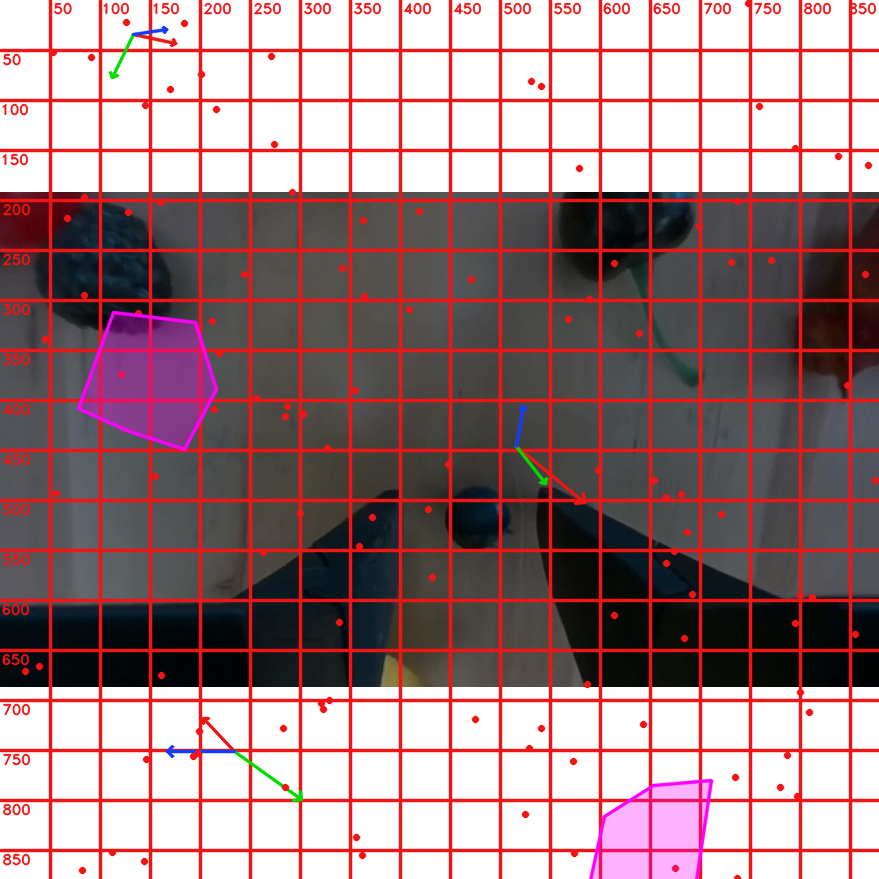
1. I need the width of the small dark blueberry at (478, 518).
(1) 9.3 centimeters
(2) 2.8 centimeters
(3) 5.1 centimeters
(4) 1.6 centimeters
4
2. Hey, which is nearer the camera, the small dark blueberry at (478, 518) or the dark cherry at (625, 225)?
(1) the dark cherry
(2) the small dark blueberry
1
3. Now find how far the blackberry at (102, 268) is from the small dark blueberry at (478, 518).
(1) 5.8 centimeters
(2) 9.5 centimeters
2
